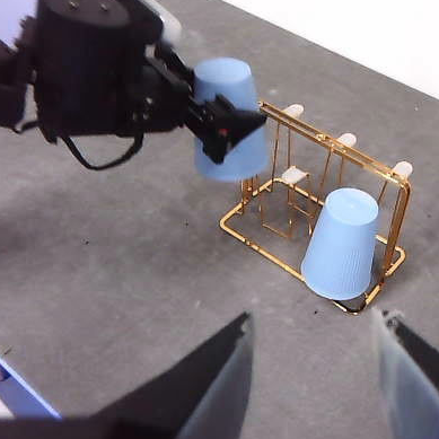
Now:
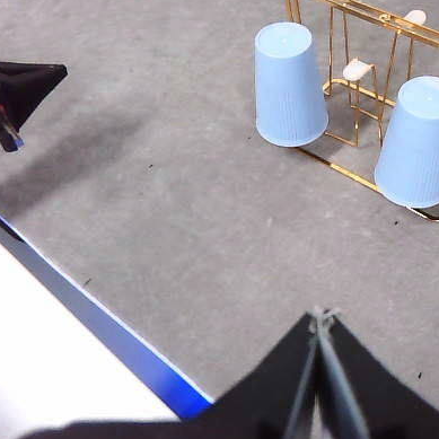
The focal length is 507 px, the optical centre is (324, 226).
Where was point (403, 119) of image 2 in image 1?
[328, 221]
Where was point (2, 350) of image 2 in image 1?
out of view
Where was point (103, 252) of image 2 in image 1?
[26, 323]
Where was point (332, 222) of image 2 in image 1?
[257, 308]
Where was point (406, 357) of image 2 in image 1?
out of view
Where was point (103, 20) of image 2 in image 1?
hidden
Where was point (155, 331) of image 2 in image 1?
[70, 405]
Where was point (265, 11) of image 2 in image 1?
hidden
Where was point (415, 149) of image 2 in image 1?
[335, 248]
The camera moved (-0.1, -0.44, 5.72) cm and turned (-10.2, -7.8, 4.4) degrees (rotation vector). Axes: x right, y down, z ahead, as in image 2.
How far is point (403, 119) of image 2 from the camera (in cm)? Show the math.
Match in image 1: (328, 221)
Lens distortion: small
Corrected for the turn = (328, 221) rotated by (10.2, 7.8, -4.4) degrees = (394, 126)
Shift in x = 394 - 403 = -9 px, too small to triangulate
Depth by eye ~ 44.7 cm
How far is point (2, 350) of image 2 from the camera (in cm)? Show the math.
Match in image 1: out of view, so can't triangulate
Depth by eye ~ 48.8 cm
